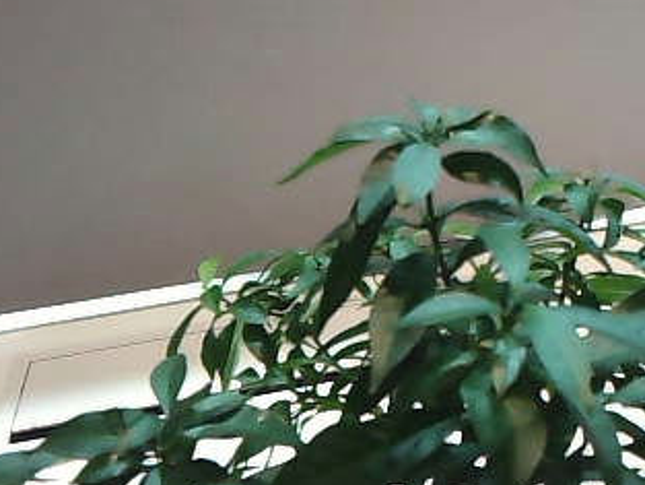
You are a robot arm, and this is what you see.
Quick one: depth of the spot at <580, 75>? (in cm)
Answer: About 71.3 cm from the camera.
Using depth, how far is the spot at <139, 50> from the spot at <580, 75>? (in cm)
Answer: Looks like 33.1 cm.
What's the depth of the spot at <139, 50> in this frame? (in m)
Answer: Looks like 0.674 m.
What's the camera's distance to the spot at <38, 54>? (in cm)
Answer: Looks like 66.9 cm.
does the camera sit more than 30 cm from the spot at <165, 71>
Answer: yes
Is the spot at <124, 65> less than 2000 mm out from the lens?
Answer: yes
